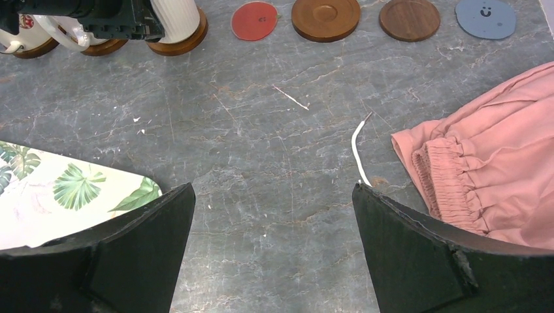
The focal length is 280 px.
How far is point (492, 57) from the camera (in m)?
0.40
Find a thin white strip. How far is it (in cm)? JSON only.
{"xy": [362, 123], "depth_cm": 37.7}
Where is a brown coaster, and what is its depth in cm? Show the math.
Pixel: (326, 19)
Opposite edges: (292, 21), (358, 21)
Size in pixels = 358 - 292 = 66 px
Real size ≈ 10.3 cm
Depth = focal length · real size / size in pixels = 280 · 10.3 / 66 = 43.7 cm
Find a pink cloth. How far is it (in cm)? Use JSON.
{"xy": [475, 156], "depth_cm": 31.0}
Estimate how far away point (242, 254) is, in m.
0.33
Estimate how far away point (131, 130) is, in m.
0.41
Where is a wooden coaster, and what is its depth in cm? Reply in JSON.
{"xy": [166, 49], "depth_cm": 45.2}
